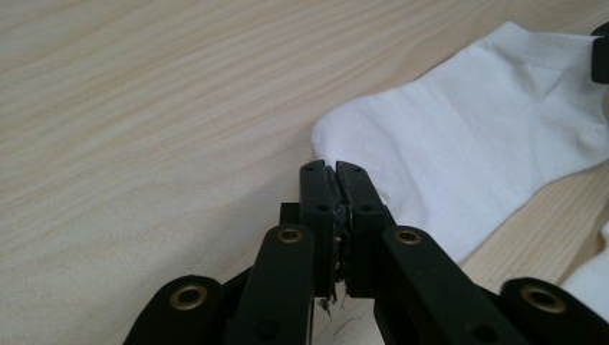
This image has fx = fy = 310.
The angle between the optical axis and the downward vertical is 29°.
